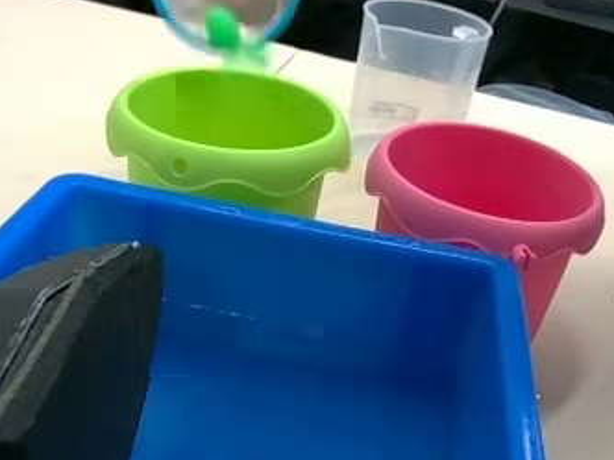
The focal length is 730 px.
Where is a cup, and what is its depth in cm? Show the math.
Location: (418, 65)
Edges: (353, 77), (471, 94)
Apparent size = √((471 - 353)² + (94 - 77)²) = 119 px
Real size ≈ 9.4 cm
Depth = focal length · real size / apparent size = 730 · 9.4 / 119 = 57.7 cm
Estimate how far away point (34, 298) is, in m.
0.072
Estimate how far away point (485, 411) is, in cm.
25.4
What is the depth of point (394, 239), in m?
0.311
